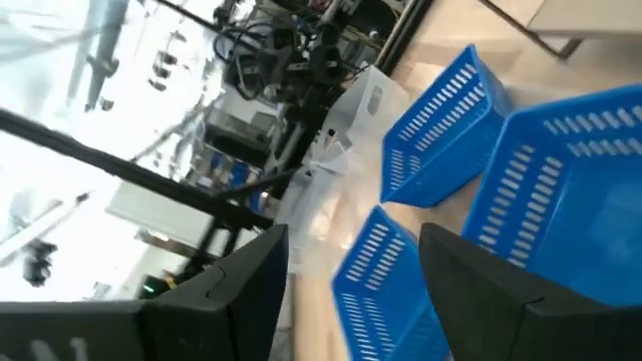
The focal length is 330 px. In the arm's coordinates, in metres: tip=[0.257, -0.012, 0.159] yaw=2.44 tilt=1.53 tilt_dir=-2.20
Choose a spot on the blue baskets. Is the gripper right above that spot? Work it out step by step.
Blue baskets: at (440, 130)
Where the gripper would land: below the image
Gap right in the image ≈ 0.020 m
Gap up in the image ≈ 0.294 m
Image right, in the arm's axes = (cos(yaw), sin(yaw)) = (cos(2.44), sin(2.44)) = (-0.764, 0.645)
Image up, in the arm's axes = (-sin(yaw), cos(yaw)) = (-0.645, -0.764)
Move = gap right × image right + gap up × image up = 0.020 × (-0.764, 0.645) + 0.294 × (-0.645, -0.764) = (-0.205, -0.212) m
Target = tip + move = (0.257, -0.012) + (-0.205, -0.212) = (0.052, -0.224) m
Length of the move = √((-0.205)² + (-0.212)²) = 0.295 m
Lined up (within 0.02 m)? 0.295 ≥ 0.02, so no
